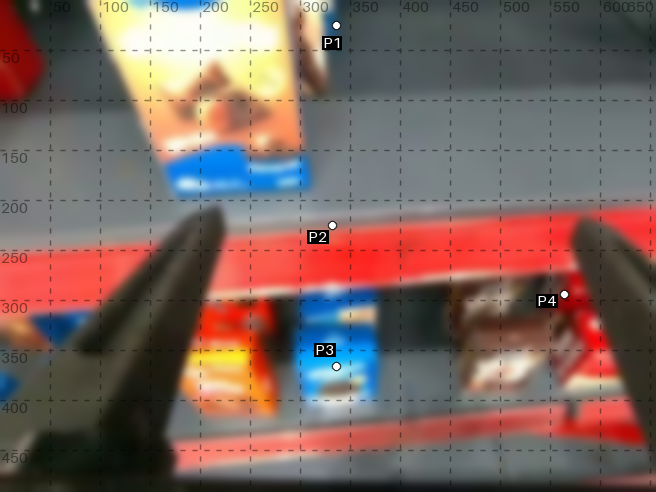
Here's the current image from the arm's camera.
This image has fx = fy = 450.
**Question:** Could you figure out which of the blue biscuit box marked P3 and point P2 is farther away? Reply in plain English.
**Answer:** Between the blue biscuit box marked P3 and point P2, the one lying at greater depth is the blue biscuit box marked P3.

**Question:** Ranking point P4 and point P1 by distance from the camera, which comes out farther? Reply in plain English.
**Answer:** Between point P4 and point P1, the object deeper in the scene is point P4.

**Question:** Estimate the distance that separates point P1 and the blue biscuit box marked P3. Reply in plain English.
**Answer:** Between point P1 and the blue biscuit box marked P3, the distance is 37.8 cm.

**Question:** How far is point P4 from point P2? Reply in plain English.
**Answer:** Straight-line distance, point P4 to point P2: 46.2 cm.

